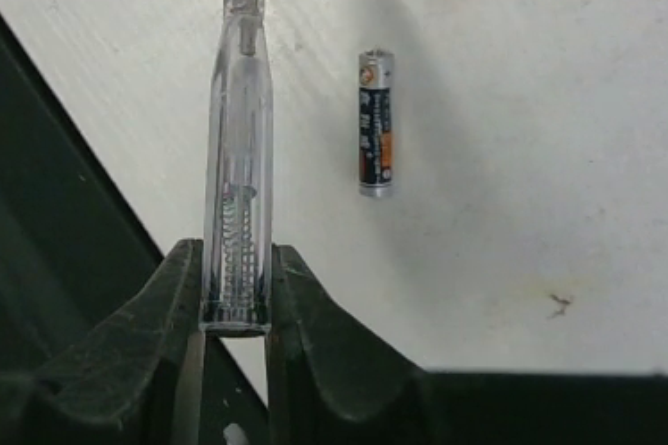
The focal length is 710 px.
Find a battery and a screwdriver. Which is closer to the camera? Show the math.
Battery: pixel (377, 65), depth ≈ 19.9 cm
Screwdriver: pixel (238, 209), depth ≈ 13.1 cm
Comparison: 13.1 < 19.9
Answer: screwdriver
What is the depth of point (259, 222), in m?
0.13
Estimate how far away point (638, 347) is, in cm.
21.1
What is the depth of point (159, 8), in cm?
21.9
